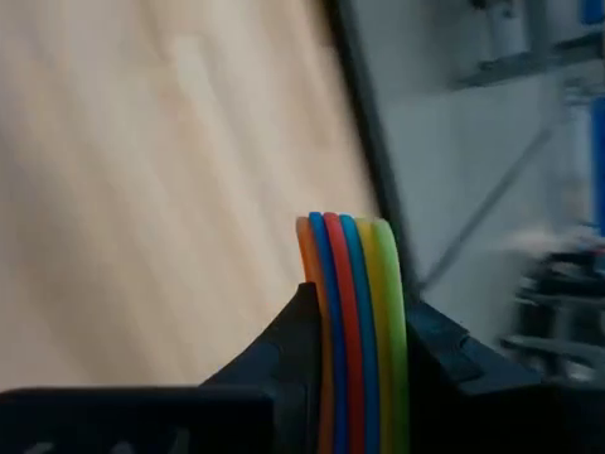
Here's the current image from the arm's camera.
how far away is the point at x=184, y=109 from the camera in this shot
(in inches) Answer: 9.7 inches
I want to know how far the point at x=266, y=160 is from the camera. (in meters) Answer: 0.294 meters
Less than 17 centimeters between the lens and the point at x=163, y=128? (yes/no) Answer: no
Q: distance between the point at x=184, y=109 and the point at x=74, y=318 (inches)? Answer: 5.1 inches
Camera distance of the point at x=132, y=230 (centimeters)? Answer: 22.4 centimeters
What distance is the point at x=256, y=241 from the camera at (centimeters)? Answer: 28.7 centimeters
